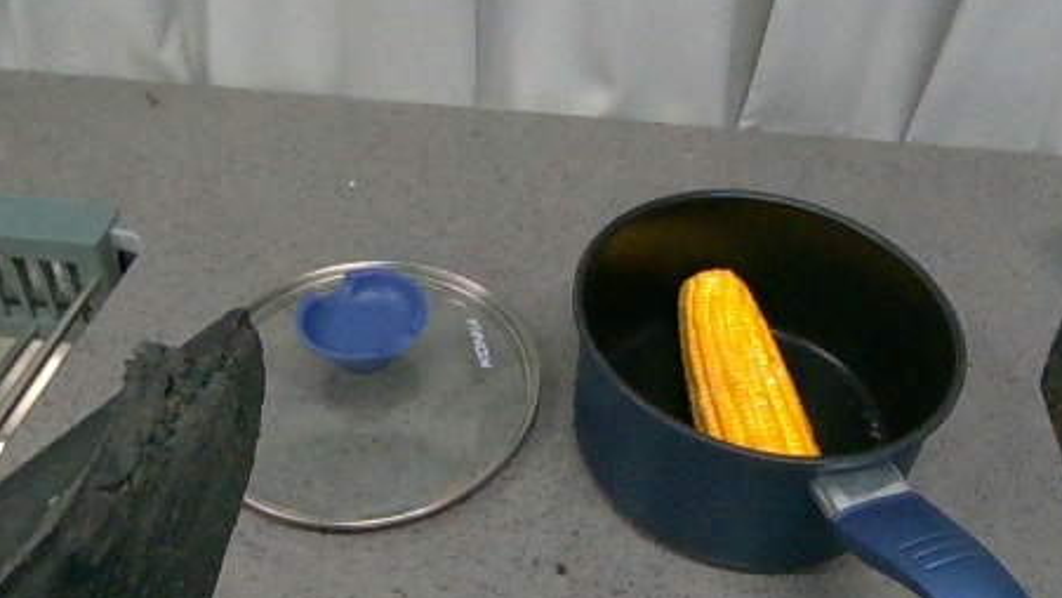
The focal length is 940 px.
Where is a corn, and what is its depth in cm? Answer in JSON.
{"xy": [745, 401], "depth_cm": 39.6}
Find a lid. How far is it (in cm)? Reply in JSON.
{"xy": [401, 401], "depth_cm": 47.1}
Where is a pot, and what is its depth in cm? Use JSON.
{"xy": [867, 326], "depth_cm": 47.9}
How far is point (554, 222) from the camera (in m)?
0.61
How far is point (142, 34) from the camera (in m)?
0.70
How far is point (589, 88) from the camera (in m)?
0.71
